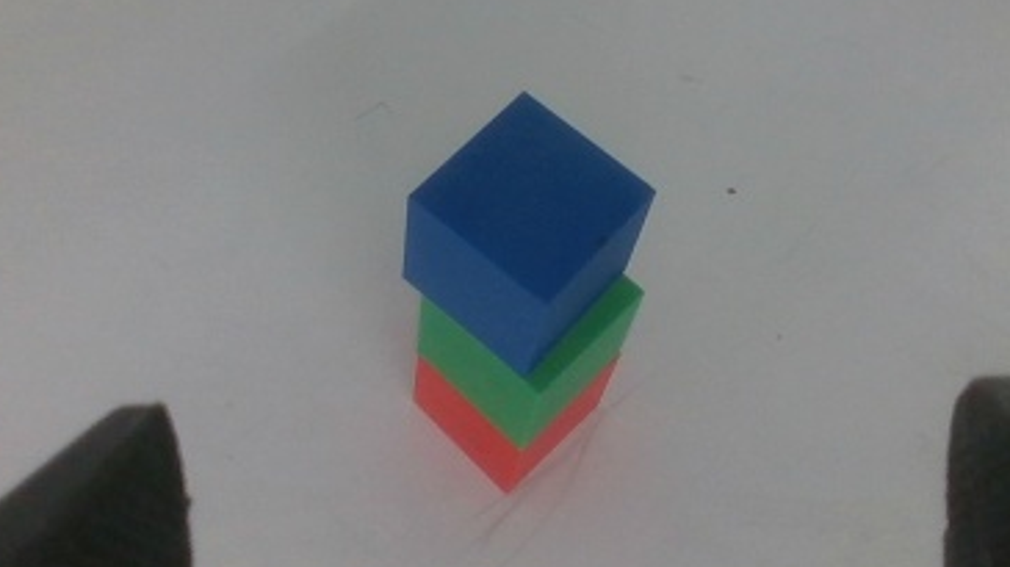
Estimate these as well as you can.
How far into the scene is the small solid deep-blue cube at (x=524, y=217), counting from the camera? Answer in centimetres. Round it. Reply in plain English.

The distance between the lens and the small solid deep-blue cube at (x=524, y=217) is 34 centimetres.

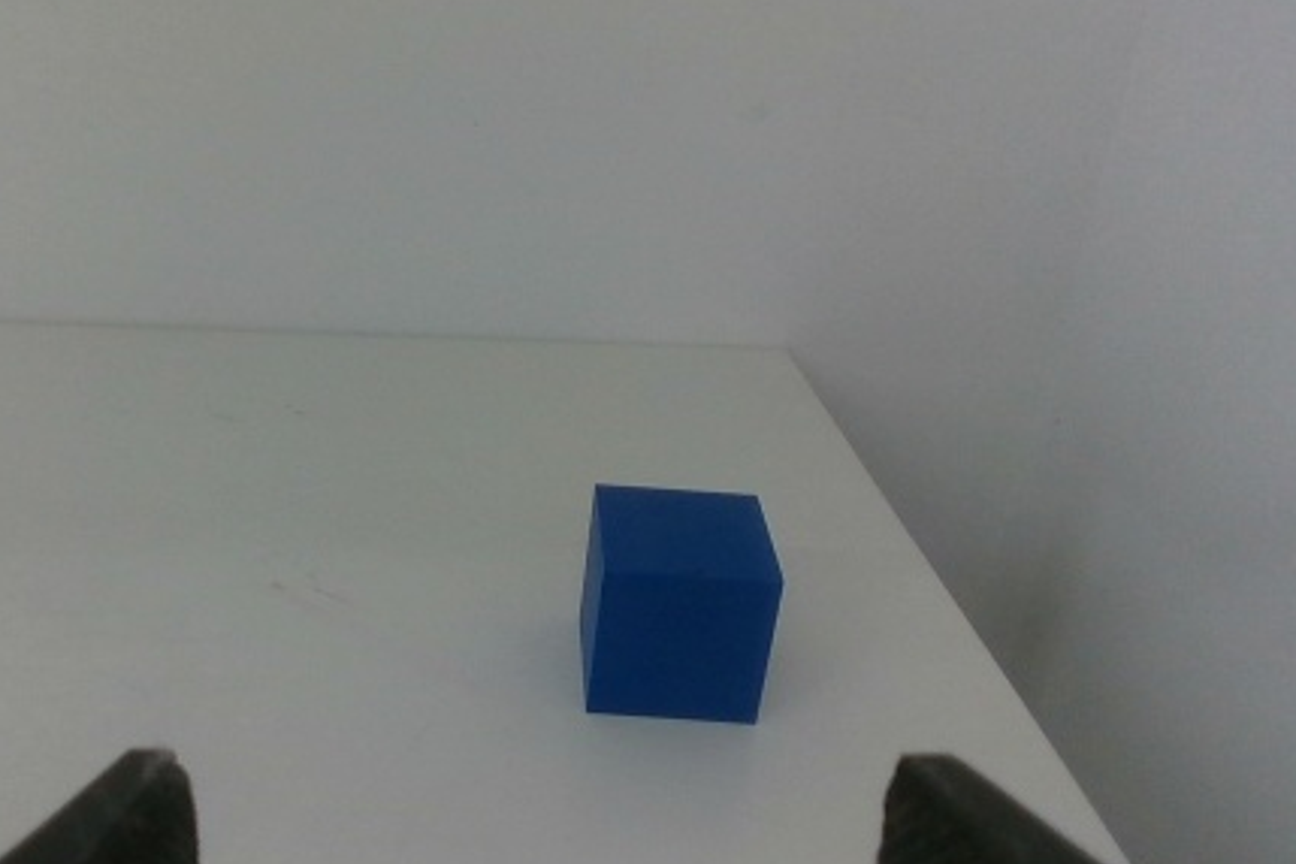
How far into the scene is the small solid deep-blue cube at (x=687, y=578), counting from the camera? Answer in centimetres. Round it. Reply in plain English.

The distance between the lens and the small solid deep-blue cube at (x=687, y=578) is 37 centimetres.

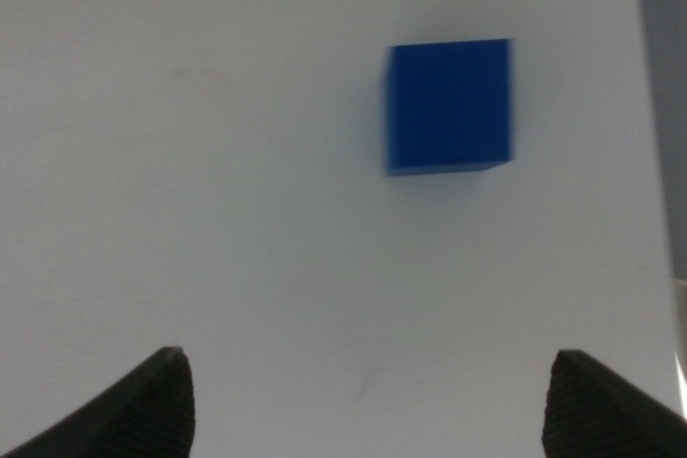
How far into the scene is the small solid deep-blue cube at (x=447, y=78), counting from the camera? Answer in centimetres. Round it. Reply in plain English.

The distance between the lens and the small solid deep-blue cube at (x=447, y=78) is 24 centimetres.

